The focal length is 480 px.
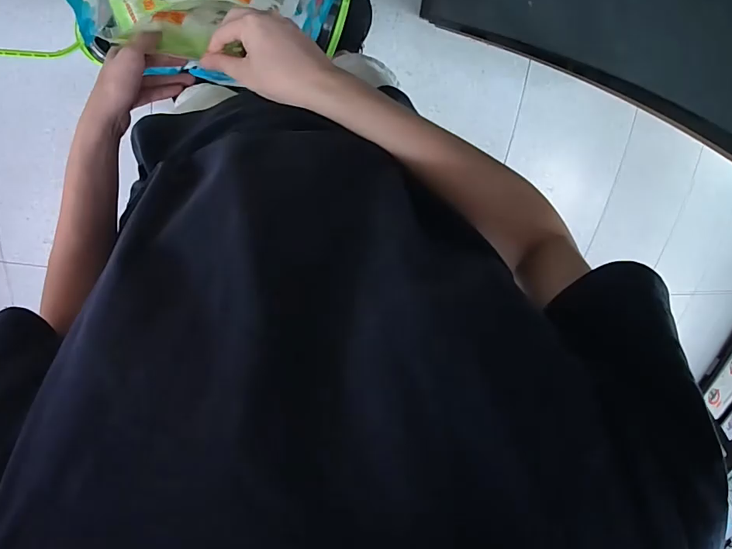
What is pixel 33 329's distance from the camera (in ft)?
0.971

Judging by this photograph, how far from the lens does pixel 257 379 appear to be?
21.4 centimetres

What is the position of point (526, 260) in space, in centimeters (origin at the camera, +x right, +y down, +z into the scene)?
(13.3, -0.9, 37.7)

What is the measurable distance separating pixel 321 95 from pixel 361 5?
1027 mm

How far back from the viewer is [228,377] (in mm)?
215

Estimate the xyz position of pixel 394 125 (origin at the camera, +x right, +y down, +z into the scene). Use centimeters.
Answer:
(2.6, -11.9, 37.5)

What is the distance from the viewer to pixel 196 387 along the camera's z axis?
0.689 feet

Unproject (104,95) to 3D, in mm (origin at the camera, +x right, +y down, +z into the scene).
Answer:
(-231, -162, 359)

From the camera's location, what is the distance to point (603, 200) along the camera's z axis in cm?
187.7

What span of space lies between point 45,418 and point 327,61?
1.121 ft

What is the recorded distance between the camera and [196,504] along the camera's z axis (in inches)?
6.67

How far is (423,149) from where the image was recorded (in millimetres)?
375

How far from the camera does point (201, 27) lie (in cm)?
43.8

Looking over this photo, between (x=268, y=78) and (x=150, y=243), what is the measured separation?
7.26 inches

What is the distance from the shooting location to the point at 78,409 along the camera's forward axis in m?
0.200
